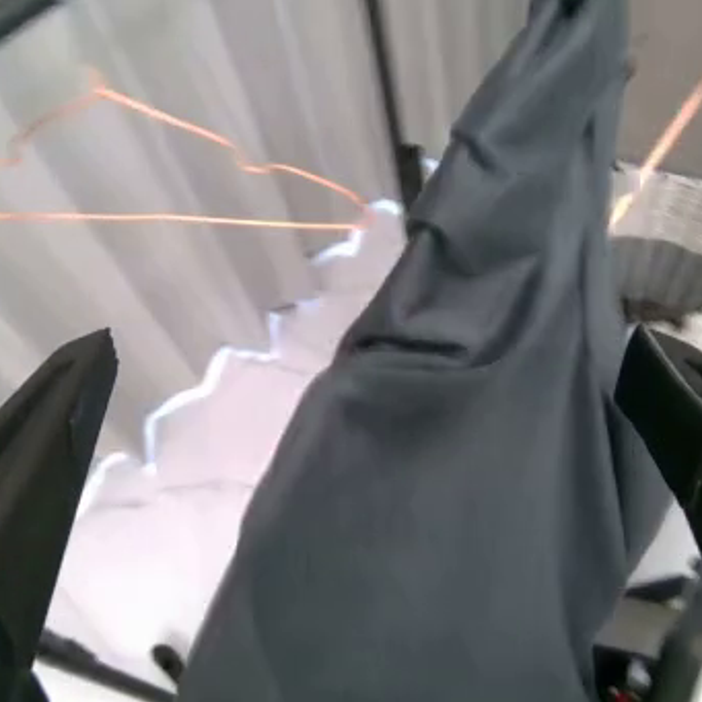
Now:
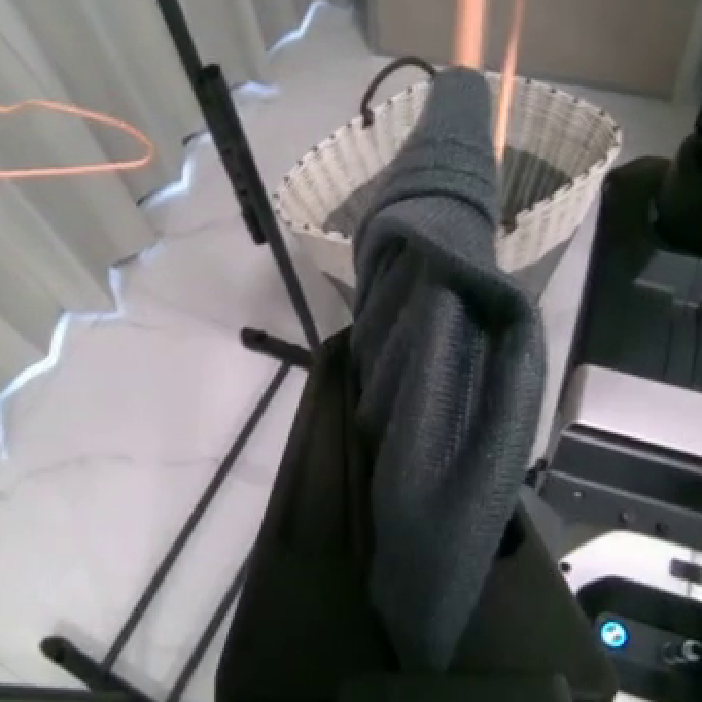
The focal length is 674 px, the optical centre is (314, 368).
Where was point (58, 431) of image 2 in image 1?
[201, 454]
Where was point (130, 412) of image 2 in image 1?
[269, 448]
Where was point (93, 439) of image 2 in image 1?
[231, 467]
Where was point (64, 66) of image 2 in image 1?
[268, 129]
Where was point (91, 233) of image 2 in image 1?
[262, 278]
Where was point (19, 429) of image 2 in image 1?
[168, 444]
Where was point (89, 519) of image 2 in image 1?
[215, 542]
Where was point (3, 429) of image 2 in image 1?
[154, 442]
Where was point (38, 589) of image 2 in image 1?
[158, 597]
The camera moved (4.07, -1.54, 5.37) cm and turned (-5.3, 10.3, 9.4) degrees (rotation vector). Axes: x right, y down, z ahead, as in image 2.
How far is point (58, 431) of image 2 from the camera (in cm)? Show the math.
Match in image 1: (201, 454)
Lens distortion: small
Without the rotation = (201, 454) rotated by (5.3, -10.3, -9.4) degrees = (85, 422)
Disparity in x = 85 − 58 = 27 px
Pixels from centre = 85 − 314 = -229 px
Depth = (focal length × move right − pixels from centre × move ahead) ÷ disparity = (674 × 4.07 − (-229) × 5.37) ÷ 27 = (2743.18 − (-1229.73)) ÷ 27 = 3972.91 ÷ 27 = 147.1 cm
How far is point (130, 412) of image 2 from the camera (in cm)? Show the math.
Match in image 1: (269, 448)
Lens distortion: small
Without the rotation = (269, 448) rotated by (5.3, -10.3, -9.4) degrees = (155, 403)
Disparity in x = 155 − 130 = 25 px
Pixels from centre = 155 − 314 = -159 px
Depth = (focal length × move right − pixels from centre × move ahead) ÷ disparity = (674 × 4.07 − (-159) × 5.37) ÷ 25 = (2743.18 − (-853.83)) ÷ 25 = 3597.01 ÷ 25 = 143.9 cm
